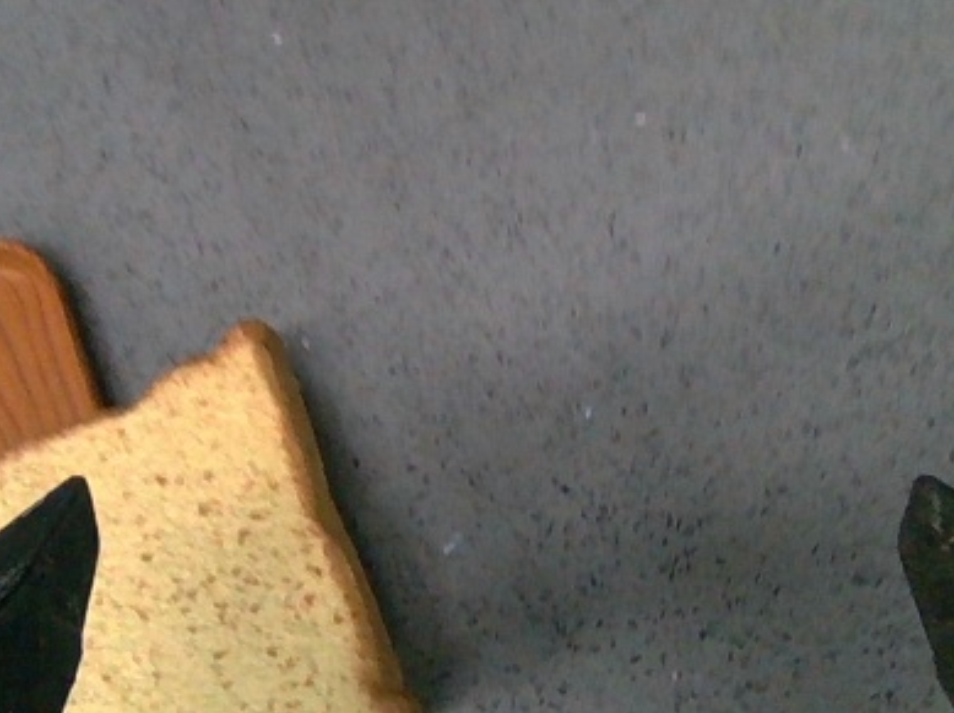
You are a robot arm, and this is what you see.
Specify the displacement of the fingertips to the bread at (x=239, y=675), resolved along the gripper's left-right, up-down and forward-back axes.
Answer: Left 48 mm, then down 132 mm, then forward 82 mm
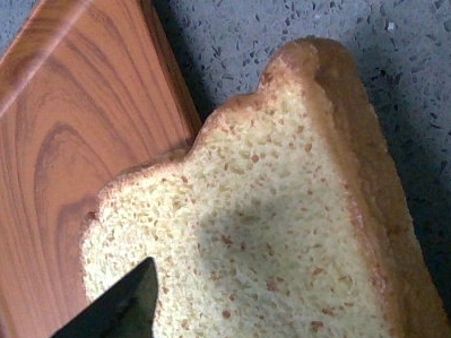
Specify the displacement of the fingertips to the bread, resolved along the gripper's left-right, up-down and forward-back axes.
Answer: Left 2 mm, then down 6 mm, then back 10 mm
